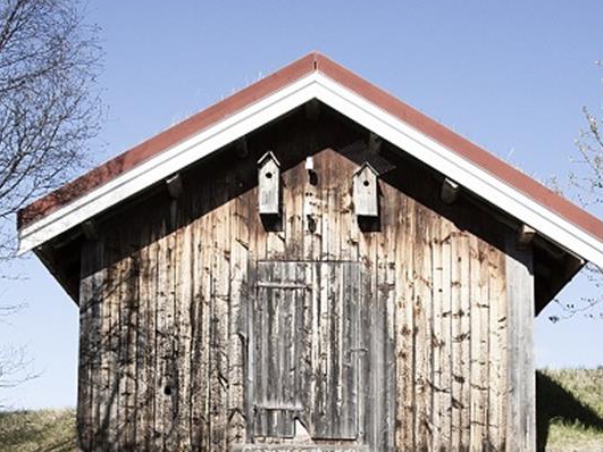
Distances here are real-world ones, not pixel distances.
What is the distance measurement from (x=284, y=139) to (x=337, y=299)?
1926 millimetres

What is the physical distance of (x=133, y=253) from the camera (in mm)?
15437

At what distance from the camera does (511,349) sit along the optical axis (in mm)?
15365

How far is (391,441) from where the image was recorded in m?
15.2

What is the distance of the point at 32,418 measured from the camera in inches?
792

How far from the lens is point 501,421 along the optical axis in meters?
15.2

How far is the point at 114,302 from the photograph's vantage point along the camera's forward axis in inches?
604

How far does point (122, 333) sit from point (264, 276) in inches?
66.7

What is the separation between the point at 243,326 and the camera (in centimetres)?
1532

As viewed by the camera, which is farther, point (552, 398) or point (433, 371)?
point (552, 398)

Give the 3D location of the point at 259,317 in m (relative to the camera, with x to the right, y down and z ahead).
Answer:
(-0.47, 1.02, 15.33)

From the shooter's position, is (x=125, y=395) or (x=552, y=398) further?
(x=552, y=398)

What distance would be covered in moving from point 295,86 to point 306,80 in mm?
136

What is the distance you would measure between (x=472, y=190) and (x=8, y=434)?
7911 mm

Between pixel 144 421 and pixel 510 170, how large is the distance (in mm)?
4878

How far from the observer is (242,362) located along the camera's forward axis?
1528 cm

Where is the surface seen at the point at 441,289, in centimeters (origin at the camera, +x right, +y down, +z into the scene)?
(157, 71, 1547)

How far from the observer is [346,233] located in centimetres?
1554

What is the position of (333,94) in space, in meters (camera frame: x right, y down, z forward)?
(0.35, -1.43, 15.07)

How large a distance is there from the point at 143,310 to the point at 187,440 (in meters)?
1.51
